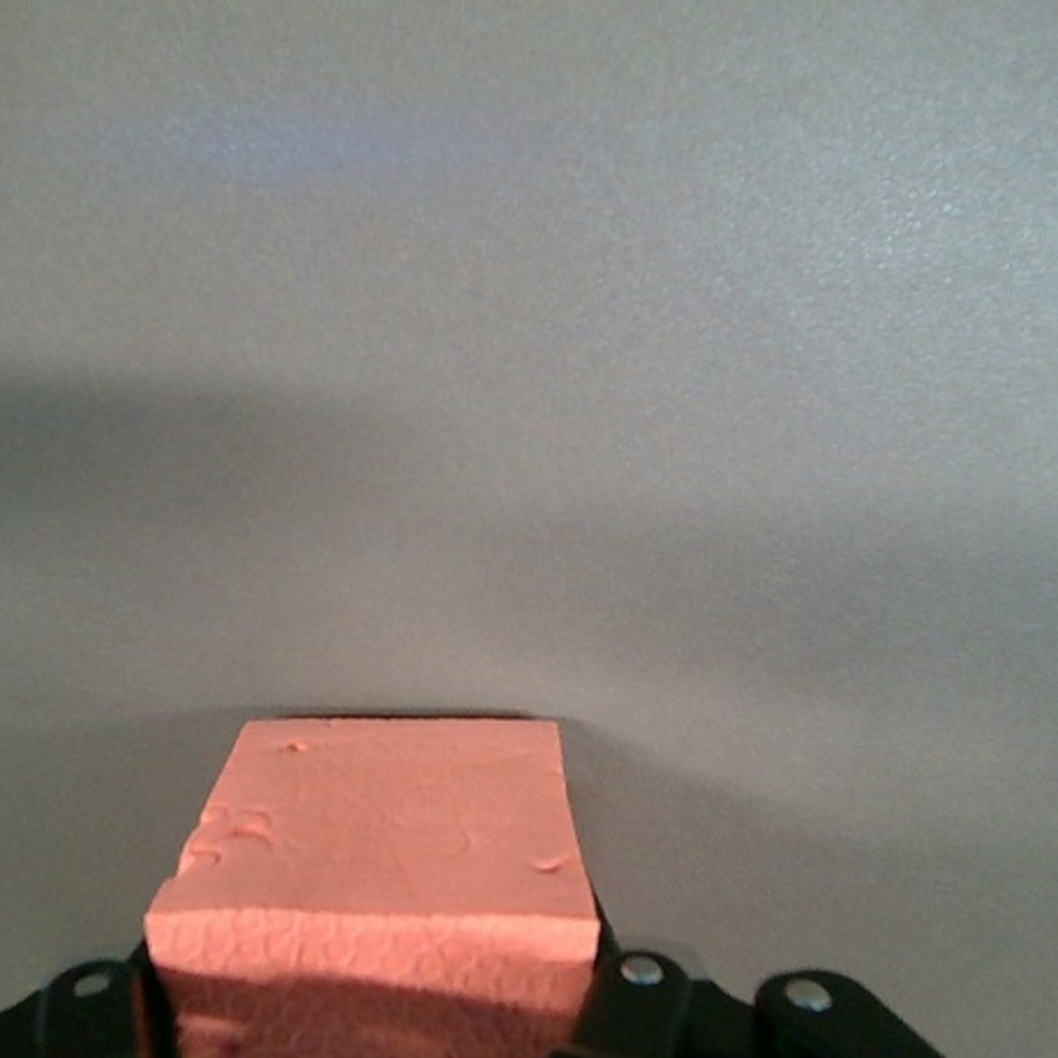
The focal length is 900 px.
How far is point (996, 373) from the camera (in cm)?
15.9
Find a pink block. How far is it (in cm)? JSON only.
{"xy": [377, 925], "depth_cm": 11.5}
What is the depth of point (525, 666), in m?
0.176
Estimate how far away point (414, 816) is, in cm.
13.9
